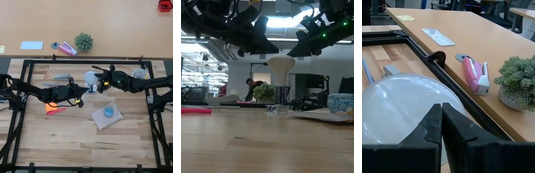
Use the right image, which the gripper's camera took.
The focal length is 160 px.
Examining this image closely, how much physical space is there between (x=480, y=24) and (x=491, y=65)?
547 millimetres

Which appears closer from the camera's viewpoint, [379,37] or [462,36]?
[379,37]

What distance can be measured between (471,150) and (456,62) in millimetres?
525

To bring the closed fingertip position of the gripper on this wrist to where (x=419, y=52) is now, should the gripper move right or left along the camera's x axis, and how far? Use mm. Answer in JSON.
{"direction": "left", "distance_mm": 89}

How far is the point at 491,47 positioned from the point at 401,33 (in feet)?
1.39

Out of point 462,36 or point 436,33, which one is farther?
point 462,36

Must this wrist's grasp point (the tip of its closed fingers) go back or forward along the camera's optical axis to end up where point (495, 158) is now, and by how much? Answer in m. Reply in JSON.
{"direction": "back", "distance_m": 0.070}

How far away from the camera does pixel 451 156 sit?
7.9 centimetres

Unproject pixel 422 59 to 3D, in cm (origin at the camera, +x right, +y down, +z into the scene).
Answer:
(-8.6, -8.9, 50.4)

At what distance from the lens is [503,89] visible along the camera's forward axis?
0.42 meters

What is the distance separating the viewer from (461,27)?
91.3 cm

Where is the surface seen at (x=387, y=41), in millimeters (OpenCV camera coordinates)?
(-215, -159, 528)

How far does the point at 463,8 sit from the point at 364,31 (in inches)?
90.22

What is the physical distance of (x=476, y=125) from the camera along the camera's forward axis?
7.4 centimetres

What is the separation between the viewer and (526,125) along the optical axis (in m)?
0.41

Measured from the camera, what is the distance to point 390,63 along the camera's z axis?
0.45 meters

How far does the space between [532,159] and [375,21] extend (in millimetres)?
2990

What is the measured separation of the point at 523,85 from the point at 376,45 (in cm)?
45.4

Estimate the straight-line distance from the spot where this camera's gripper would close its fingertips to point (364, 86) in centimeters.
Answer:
31.1

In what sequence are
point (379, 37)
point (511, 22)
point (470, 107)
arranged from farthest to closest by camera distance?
point (511, 22), point (379, 37), point (470, 107)

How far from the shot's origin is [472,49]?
697 millimetres

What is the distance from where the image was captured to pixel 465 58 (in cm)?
56.3

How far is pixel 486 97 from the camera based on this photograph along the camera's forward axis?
1.488 ft

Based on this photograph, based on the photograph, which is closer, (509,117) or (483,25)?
(509,117)

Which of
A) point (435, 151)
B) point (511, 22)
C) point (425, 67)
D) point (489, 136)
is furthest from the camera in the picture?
point (511, 22)

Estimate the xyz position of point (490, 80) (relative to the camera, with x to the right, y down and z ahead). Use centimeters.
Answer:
(13.3, -1.9, 52.9)

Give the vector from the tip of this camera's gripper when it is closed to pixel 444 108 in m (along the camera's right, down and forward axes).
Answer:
(0.004, -0.005, -0.015)
